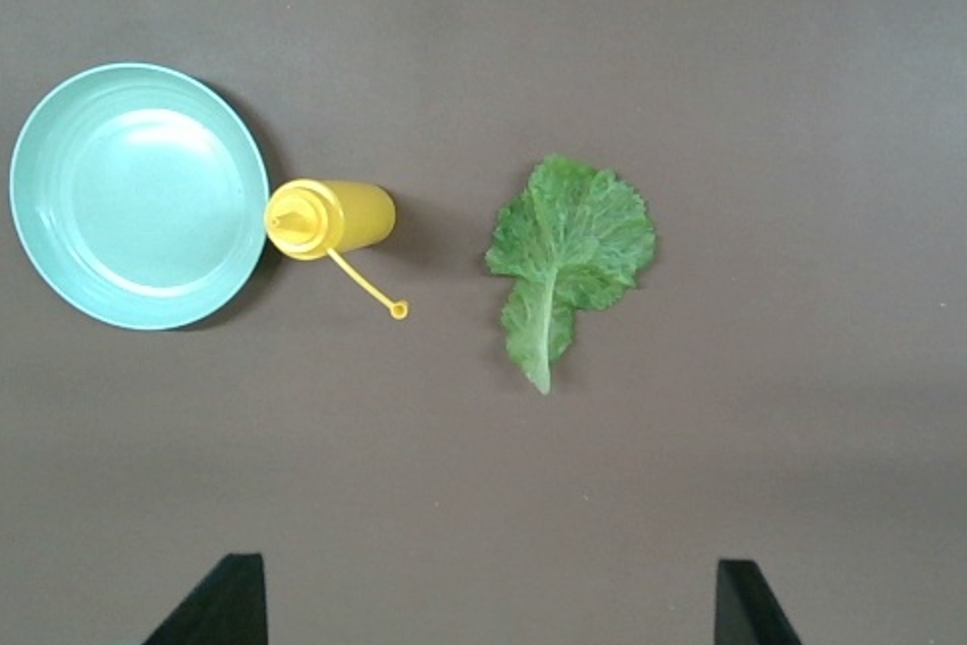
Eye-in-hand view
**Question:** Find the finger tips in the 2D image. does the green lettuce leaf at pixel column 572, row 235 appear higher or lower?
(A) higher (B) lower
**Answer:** (A)

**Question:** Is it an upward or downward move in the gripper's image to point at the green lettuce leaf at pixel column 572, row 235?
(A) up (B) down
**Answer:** (A)

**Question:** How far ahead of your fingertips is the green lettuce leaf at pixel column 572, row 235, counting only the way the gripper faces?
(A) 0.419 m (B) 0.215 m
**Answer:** (A)

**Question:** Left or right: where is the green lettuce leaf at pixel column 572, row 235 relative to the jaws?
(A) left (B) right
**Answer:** (B)

